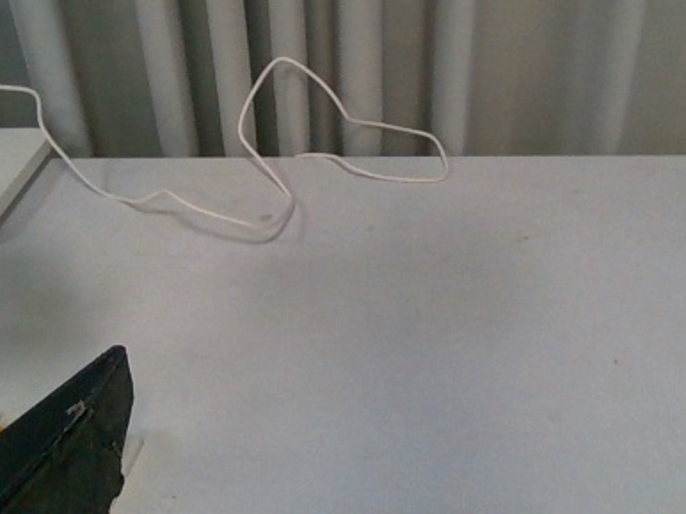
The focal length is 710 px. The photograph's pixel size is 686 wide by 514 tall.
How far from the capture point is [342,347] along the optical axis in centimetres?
39.1

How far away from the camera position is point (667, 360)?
14.87 inches

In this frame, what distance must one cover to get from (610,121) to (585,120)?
0.077 ft

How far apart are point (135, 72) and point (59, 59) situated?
63mm

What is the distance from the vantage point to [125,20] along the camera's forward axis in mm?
570

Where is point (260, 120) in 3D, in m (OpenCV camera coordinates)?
(-0.069, -0.115, 0.587)

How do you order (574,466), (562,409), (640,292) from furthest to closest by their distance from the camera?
1. (640,292)
2. (562,409)
3. (574,466)

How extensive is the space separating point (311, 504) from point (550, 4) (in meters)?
0.429

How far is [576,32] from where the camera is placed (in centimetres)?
56.3

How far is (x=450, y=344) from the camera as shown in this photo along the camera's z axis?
0.391m

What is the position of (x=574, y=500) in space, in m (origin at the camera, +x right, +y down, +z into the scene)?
(0.100, 0.104, 0.310)

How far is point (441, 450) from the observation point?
33.4cm

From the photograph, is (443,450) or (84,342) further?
(84,342)

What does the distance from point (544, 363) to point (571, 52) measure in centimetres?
31.1

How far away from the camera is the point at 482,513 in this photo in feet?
1.007

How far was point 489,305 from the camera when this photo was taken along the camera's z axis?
1.368 ft

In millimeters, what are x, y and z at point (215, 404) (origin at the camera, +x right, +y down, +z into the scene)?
(-63, 73, 361)

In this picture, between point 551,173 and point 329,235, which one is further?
point 551,173

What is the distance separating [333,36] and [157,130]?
0.612 ft

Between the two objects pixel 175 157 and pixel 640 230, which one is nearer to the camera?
pixel 640 230

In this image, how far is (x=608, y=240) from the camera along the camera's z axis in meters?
0.467

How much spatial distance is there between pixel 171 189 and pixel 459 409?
0.288 meters

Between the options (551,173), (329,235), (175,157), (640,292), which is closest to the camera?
(640,292)
